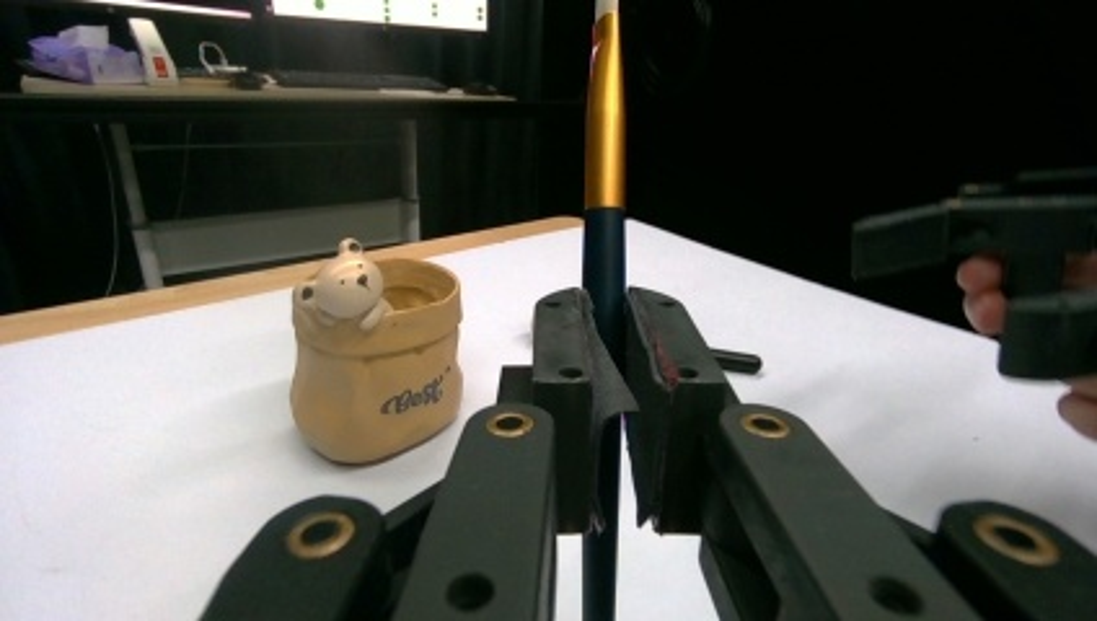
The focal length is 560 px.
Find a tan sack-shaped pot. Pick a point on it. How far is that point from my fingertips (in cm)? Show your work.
Where the fingertips would meet: pixel (597, 349), depth: about 11.4 cm
Tan sack-shaped pot: pixel (376, 392), depth: about 25.0 cm
Ahead = object depth - fingertip depth = 25.0 - 11.4 = 13.6 cm
Right of the fingertips: about -8.6 cm
Down from the fingertips: about 2.8 cm
Total distance = sqrt(ahead^2 + right^2 + down^2) = sqrt(13.6^2 + (-8.6)^2 + 2.8^2) = 16.3 cm
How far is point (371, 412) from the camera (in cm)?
25.2
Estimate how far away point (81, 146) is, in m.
1.410
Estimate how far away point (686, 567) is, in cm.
22.6
